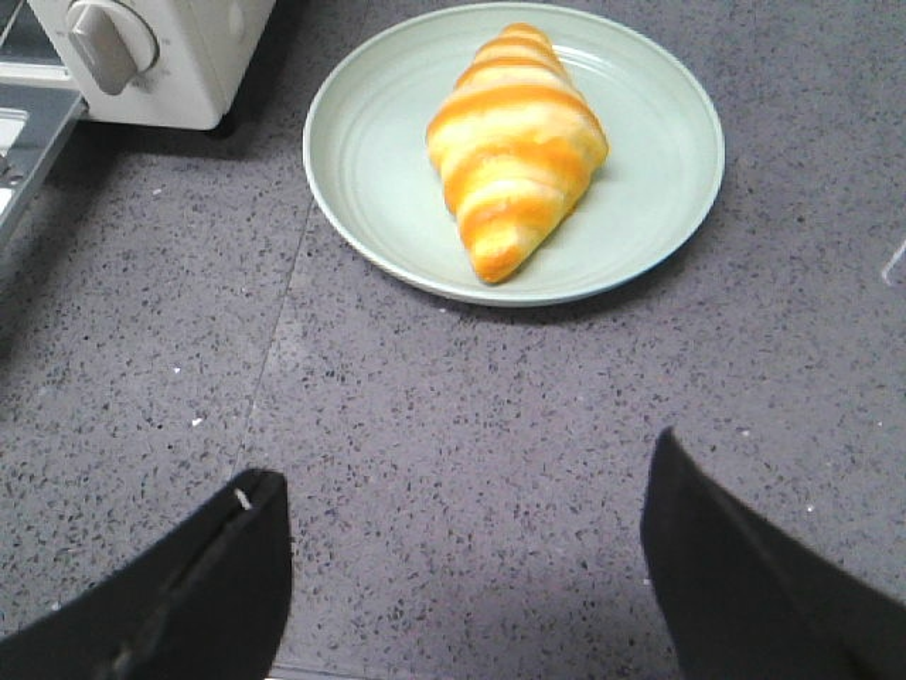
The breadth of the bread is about 78 mm.
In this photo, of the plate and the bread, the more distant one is the plate.
